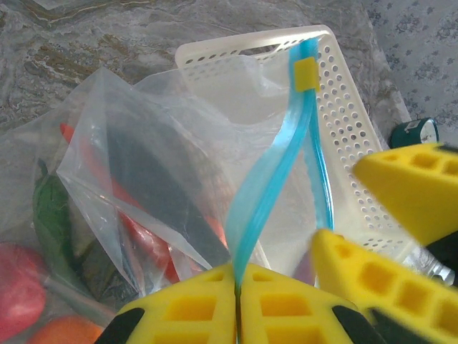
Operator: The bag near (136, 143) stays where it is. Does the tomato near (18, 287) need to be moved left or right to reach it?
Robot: Right
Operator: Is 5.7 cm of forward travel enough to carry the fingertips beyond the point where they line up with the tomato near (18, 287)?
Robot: No
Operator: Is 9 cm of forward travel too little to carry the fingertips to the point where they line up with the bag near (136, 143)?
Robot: Yes
